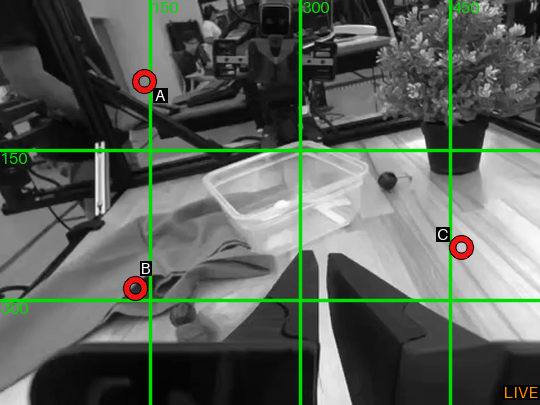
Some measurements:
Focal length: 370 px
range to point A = 4266 millimetres.
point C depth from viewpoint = 360 millimetres.
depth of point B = 393 millimetres.
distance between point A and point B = 4349 millimetres.
